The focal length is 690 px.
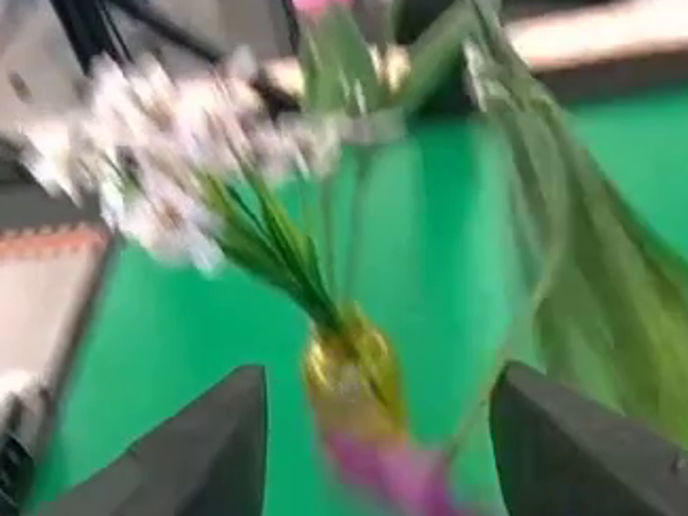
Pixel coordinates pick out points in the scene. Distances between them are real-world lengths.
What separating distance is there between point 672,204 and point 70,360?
561 mm

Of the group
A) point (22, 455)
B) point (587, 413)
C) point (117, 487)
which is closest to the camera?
point (117, 487)

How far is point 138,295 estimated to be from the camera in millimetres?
661

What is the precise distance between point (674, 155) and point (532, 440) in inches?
26.38

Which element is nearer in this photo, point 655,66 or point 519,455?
point 519,455

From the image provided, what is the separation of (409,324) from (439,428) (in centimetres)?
10.6

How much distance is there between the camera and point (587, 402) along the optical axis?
0.090 m

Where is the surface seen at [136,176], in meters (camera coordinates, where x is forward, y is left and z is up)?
(0.328, 0.101, 0.039)

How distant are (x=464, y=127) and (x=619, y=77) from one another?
17.8cm

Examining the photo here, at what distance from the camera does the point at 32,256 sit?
2140mm

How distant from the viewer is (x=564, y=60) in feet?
2.723

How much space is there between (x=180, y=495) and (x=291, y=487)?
0.439 m

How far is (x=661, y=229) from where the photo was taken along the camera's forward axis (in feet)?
1.993

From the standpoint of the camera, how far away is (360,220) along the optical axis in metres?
0.687

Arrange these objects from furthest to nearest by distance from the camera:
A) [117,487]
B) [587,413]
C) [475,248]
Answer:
[475,248], [587,413], [117,487]

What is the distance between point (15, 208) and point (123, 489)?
257.8cm

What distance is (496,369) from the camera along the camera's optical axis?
0.526 meters

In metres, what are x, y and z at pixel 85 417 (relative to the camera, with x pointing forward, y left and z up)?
(0.557, 0.217, -0.134)

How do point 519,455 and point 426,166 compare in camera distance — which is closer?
point 519,455

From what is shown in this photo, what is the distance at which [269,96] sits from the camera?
0.794 m

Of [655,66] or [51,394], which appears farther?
[655,66]

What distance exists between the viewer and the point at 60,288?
6.529 ft

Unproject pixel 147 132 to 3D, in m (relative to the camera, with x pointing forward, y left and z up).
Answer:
(0.326, 0.095, 0.060)
